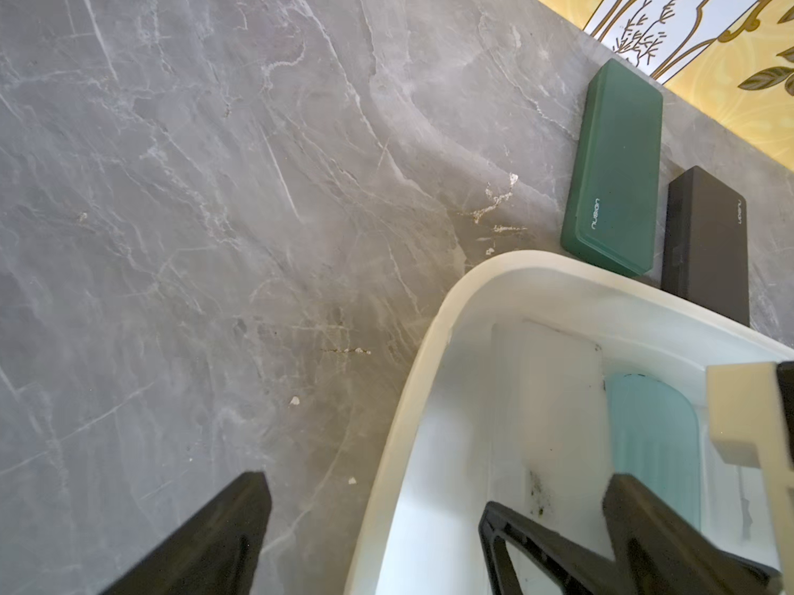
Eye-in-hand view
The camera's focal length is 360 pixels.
| TCP aim correction toward the dark green case at (612, 169) | 15.1 cm right, 3.9 cm up |
| fingertip-to-black case at (705, 241) distance | 33.4 cm |
| the dark green case at (612, 169) distance along gripper axis | 24.6 cm |
